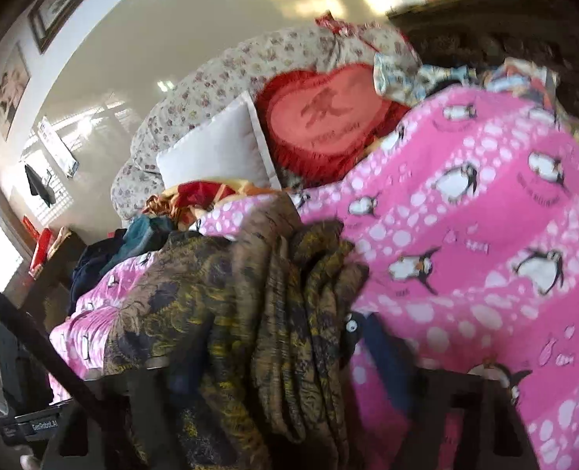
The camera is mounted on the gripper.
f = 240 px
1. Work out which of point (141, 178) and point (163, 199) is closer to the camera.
point (163, 199)
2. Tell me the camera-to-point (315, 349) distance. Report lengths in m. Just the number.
0.10
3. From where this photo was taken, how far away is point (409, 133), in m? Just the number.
0.27
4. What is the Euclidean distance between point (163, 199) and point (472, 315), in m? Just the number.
0.75
